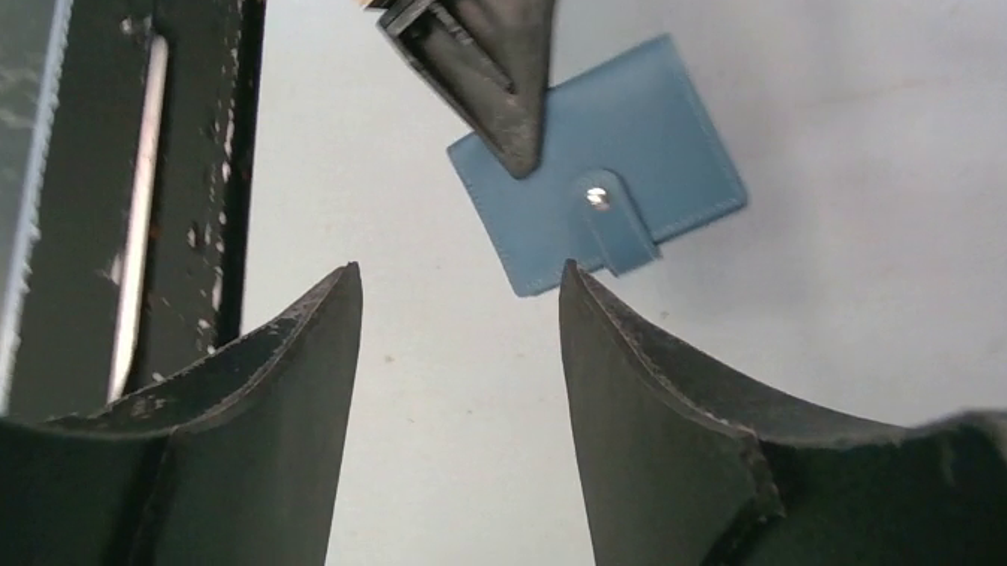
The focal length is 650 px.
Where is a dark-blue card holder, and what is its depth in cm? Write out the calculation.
Position in the image: (634, 181)
Edge pixels: (488, 232), (709, 120)
Size in pixels = √((709 - 488)² + (232 - 120)²) = 248 px
Real size ≈ 9.9 cm
Distance from the camera = focal length · real size / size in pixels = 650 · 9.9 / 248 = 25.9 cm
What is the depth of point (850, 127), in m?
0.396
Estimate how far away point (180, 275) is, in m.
0.385
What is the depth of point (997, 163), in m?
0.387
